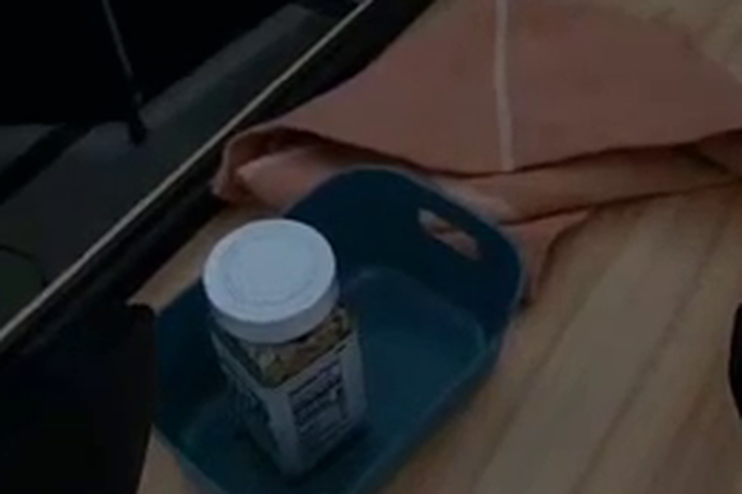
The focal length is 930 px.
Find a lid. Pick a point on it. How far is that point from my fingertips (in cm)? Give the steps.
Where the fingertips would meet: at (453, 353), depth ≈ 11.0 cm
Lid: at (269, 266), depth ≈ 31.4 cm
Forward = object depth − fingertip depth = 31.4 − 11.0 = 20.4 cm
Right of the fingertips ≈ -4.4 cm
Down from the fingertips ≈ 0.7 cm
Straight-line distance = √(forward² + right² + down²) = √(20.4² + (-4.4)² + 0.7²) = 20.9 cm
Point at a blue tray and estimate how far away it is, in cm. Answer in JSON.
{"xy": [429, 295], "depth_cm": 42.9}
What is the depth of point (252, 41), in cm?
203.3
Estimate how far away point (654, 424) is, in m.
0.383
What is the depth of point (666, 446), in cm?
37.5
